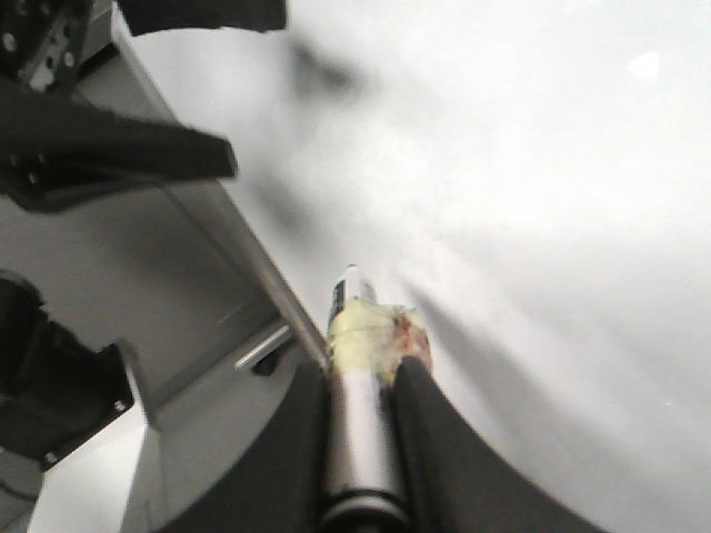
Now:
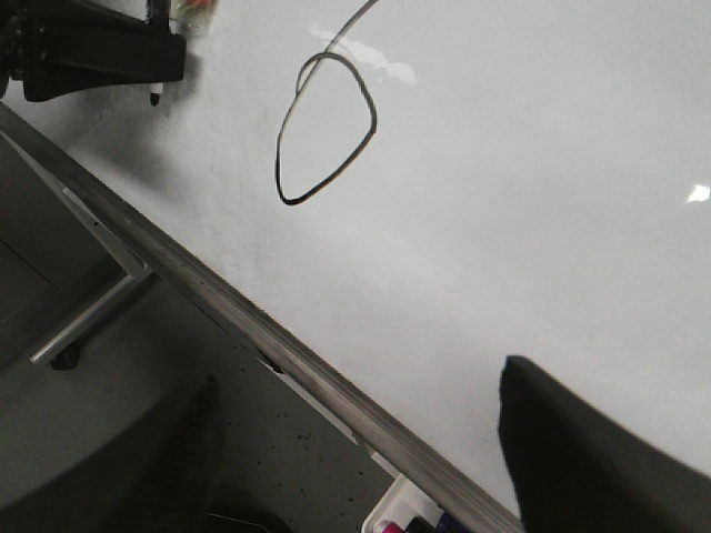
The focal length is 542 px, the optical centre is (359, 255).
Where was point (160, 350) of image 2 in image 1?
hidden
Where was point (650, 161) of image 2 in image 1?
out of view
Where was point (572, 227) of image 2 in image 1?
out of view
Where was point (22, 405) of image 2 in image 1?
[224, 405]
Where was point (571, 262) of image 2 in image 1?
out of view
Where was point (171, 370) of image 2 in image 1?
hidden
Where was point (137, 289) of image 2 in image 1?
hidden
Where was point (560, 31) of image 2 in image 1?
out of view
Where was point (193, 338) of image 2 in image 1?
hidden
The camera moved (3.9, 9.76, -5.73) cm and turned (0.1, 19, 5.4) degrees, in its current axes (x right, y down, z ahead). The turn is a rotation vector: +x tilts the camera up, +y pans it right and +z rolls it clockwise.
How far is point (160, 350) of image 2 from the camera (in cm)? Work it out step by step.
Match in image 1: hidden, so can't triangulate
Depth ~ 138.8 cm
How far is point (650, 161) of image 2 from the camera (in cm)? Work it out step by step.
Match in image 1: out of view, so can't triangulate
Depth ~ 20.8 cm
